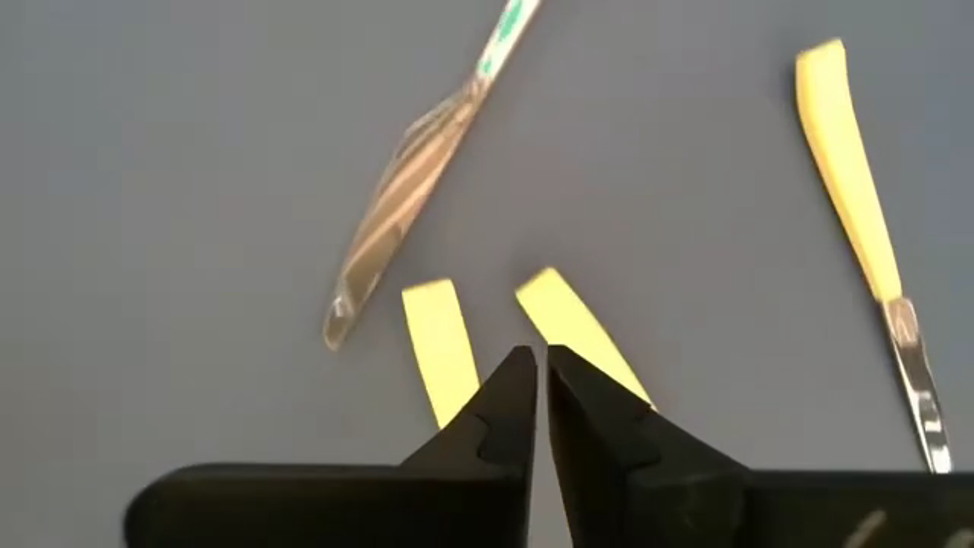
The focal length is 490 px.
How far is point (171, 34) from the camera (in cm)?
16.3
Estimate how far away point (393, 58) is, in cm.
17.6
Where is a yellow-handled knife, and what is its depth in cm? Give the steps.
Pixel: (827, 113)
Opposite edges: (812, 49), (920, 447)
Apparent size = √((920 − 812)² + (447 − 49)²) = 412 px
Physical size ≈ 18.4 cm
Depth = focal length × physical size ÷ apparent size = 490 × 18.4 ÷ 412 = 21.9 cm
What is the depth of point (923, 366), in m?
0.220
